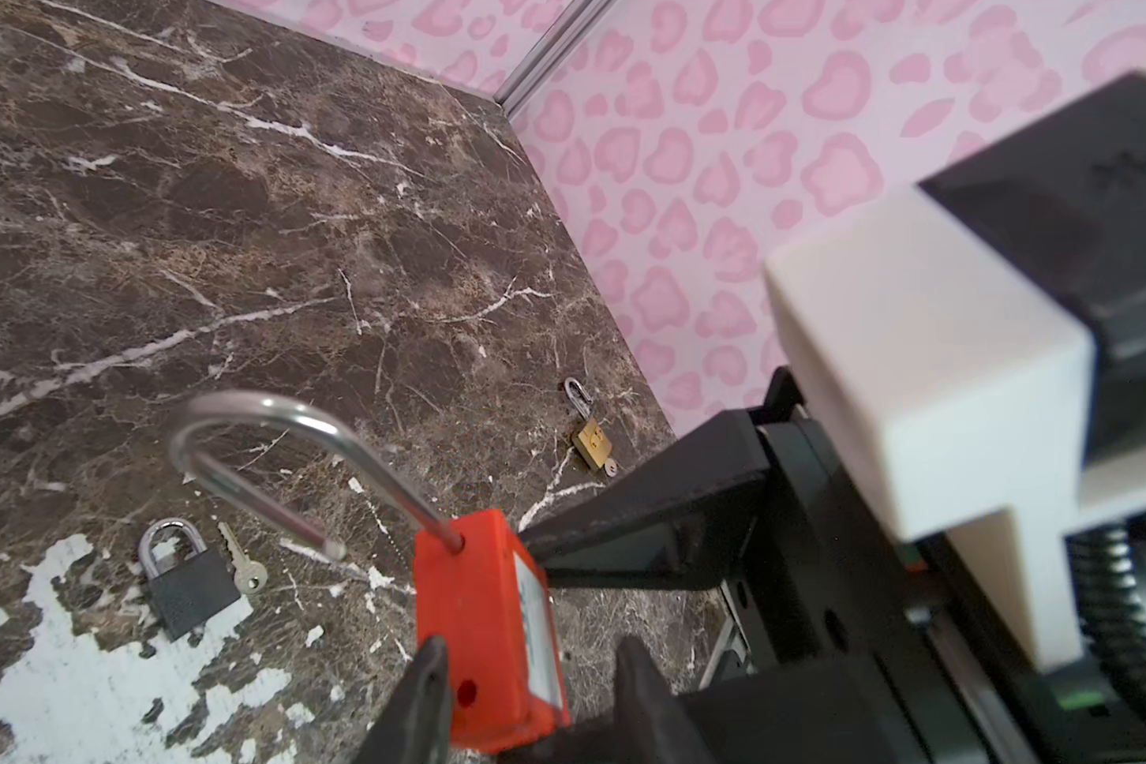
[request] With two side-by-side cameras at this spot, which would have the smaller pixel offset between views: the dark grey padlock seen at (189, 587) or the brass padlock seen at (591, 440)?
[reply] the brass padlock
[request] If a second camera were placed far out along the first camera's view direction, facing back at it, which object would it see as closer, the brass padlock seen at (591, 440) or the dark grey padlock seen at (189, 587)?
[reply] the brass padlock
[request] After a horizontal flip of the image, would the brass padlock seen at (591, 440) sit on the right side of the dark grey padlock seen at (189, 587)?
[reply] no
[request] If motion from the brass padlock seen at (591, 440)'s position to the dark grey padlock seen at (189, 587)'s position continued one more equal step, would it end up to the right or left of the dark grey padlock seen at (189, 587)?
[reply] left
